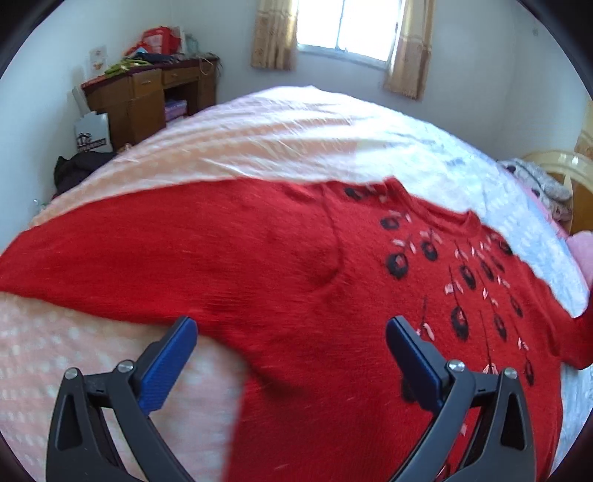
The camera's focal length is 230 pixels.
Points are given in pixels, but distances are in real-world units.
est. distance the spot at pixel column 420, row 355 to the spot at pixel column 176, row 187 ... 22 centimetres
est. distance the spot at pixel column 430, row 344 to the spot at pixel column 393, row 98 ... 216 centimetres
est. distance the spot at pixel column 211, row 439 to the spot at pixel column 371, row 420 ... 8 centimetres
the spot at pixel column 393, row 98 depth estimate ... 149 centimetres
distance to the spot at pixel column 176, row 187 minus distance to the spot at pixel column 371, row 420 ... 11 centimetres
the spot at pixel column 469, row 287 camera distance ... 16 centimetres
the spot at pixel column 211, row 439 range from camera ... 8 centimetres
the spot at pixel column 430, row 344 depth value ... 8 centimetres
